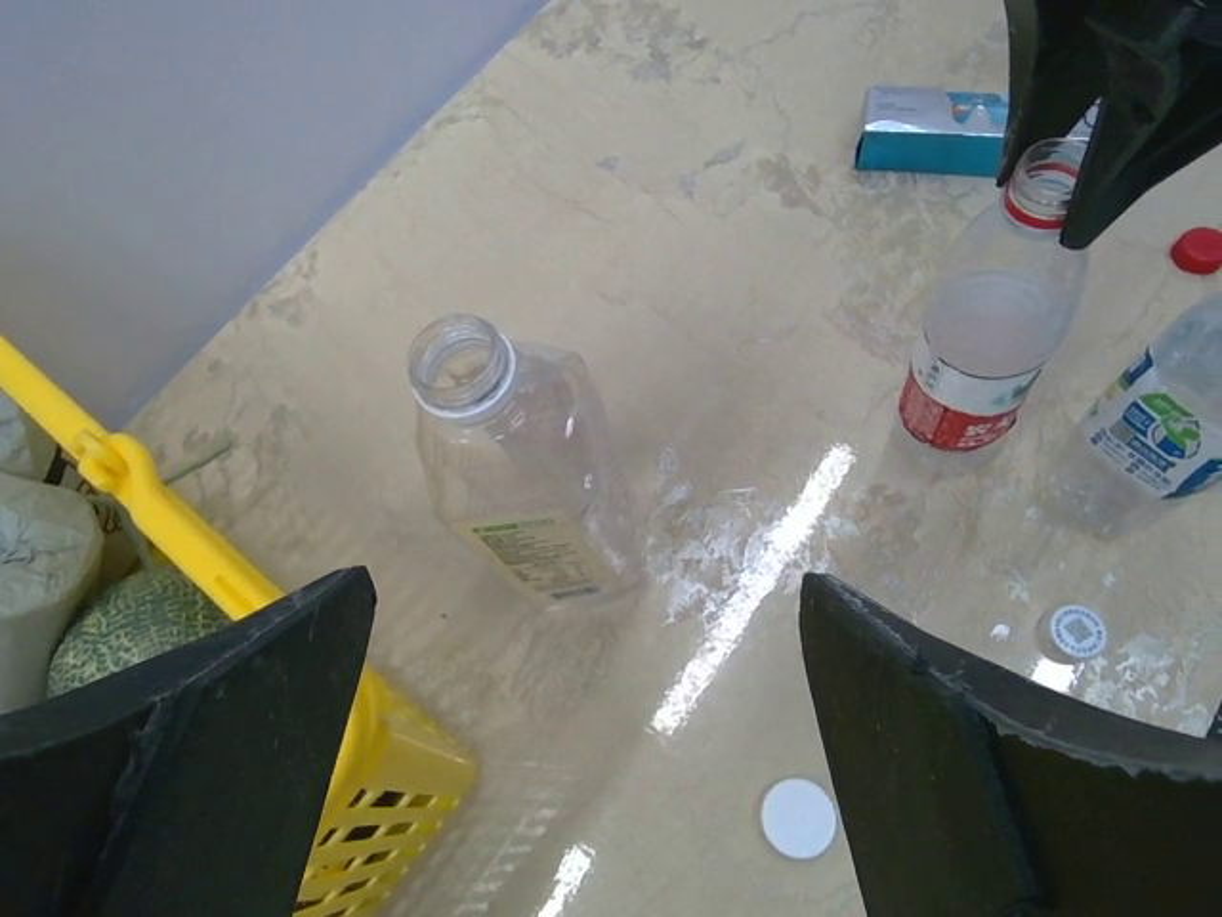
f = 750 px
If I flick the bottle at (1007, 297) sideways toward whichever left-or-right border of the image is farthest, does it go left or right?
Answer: Left.
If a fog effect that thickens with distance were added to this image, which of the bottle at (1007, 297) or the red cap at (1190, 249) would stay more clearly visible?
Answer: The bottle.
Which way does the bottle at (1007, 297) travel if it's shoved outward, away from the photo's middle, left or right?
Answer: Right.
